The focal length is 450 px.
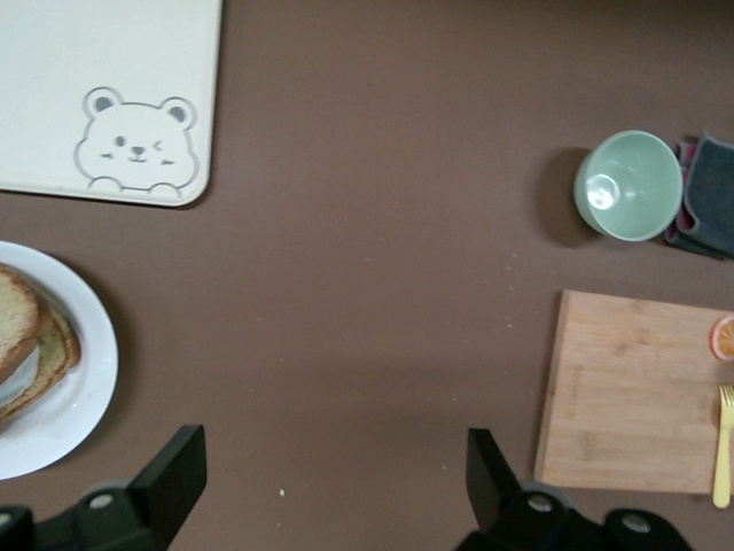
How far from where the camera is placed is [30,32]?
42.9 cm

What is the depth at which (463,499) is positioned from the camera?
1.745 feet

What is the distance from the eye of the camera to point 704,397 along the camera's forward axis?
563 millimetres

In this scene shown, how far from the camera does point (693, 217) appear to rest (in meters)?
0.520

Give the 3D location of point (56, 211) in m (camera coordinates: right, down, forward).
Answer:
(-0.316, -0.066, 0.444)

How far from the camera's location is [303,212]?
0.484 m

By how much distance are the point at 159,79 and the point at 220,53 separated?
0.068 meters

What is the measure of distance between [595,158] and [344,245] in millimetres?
291

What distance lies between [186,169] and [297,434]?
0.310 m

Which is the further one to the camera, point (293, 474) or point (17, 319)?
point (293, 474)

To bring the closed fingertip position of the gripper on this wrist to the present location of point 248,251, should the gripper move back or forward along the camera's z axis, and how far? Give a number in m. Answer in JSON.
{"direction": "forward", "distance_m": 0.313}

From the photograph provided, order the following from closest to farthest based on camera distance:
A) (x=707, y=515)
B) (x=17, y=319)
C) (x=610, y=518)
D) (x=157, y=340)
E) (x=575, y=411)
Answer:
(x=610, y=518) < (x=17, y=319) < (x=157, y=340) < (x=575, y=411) < (x=707, y=515)

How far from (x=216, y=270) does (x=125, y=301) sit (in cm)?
9.7

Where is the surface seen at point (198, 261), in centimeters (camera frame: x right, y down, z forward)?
(-18.1, -1.7, 46.9)

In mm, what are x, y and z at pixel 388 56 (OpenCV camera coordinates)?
(20, -245, 490)

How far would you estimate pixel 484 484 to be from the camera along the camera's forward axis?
0.405 ft

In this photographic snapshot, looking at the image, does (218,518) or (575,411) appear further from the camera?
(575,411)

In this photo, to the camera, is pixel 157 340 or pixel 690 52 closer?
pixel 157 340

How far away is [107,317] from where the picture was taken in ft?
1.409

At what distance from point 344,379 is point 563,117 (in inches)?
15.85

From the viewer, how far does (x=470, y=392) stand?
526 mm

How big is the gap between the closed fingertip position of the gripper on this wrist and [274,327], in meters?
0.335

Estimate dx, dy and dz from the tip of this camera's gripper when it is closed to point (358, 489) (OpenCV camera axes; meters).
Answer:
(-0.002, 0.185, 0.346)

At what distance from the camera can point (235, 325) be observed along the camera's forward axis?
18.84 inches

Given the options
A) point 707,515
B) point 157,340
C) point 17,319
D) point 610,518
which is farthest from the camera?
point 707,515

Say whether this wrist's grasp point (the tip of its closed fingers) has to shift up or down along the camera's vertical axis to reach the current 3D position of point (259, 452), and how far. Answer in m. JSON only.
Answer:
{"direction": "down", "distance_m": 0.134}

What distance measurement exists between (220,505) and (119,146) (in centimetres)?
39.7
